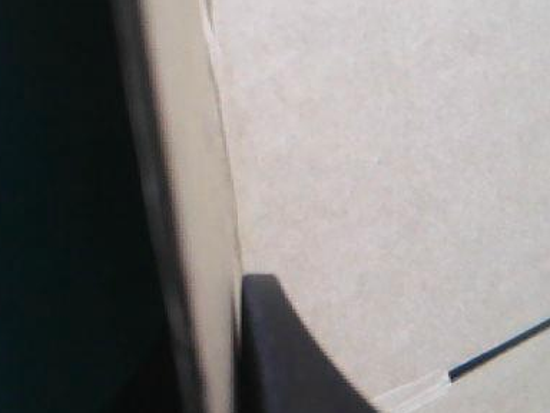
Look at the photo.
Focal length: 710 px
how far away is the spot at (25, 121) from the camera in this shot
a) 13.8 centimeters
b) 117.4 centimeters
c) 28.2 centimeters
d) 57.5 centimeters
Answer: a
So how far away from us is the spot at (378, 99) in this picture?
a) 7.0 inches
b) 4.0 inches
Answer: a
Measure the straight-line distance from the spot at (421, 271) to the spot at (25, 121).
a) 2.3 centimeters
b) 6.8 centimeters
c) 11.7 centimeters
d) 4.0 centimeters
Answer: c
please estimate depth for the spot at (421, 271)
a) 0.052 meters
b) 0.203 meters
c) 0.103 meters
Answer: b
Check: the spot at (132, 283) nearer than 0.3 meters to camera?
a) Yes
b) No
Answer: a
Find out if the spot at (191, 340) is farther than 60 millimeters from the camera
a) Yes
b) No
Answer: a
